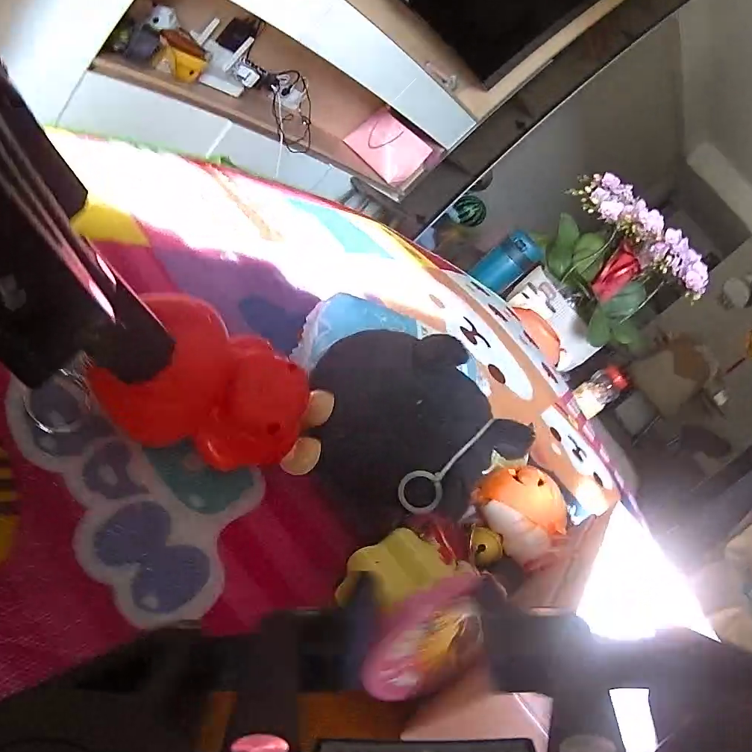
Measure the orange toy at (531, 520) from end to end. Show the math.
Actual span ≈ 5.0 cm
Edges: (500, 469), (552, 553)
Span in the image = sqrt((552 - 500)^2 + (553 - 469)^2) = 99 px
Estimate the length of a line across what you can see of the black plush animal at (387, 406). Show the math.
Actual span ≈ 8.3 cm
Edges: (330, 348), (471, 492)
Span in the image = sqrt((471 - 330)^2 + (492 - 348)^2) = 202 px
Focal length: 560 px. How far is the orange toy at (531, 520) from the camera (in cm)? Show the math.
Depth = focal length * actual span / span in the image = 560 * 5.0 / 99 = 28.3 cm
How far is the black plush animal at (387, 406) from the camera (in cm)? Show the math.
Depth = focal length * actual span / span in the image = 560 * 8.3 / 202 = 23.0 cm
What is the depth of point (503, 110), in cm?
236.9
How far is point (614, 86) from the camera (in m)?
2.889
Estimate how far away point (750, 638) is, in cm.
124.9
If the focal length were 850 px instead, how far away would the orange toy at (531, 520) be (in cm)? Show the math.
Depth = focal length * actual span / span in the image = 850 * 5.0 / 99 = 42.9 cm
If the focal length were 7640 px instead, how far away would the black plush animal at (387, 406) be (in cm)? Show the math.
Depth = focal length * actual span / span in the image = 7640 * 8.3 / 202 = 313.9 cm
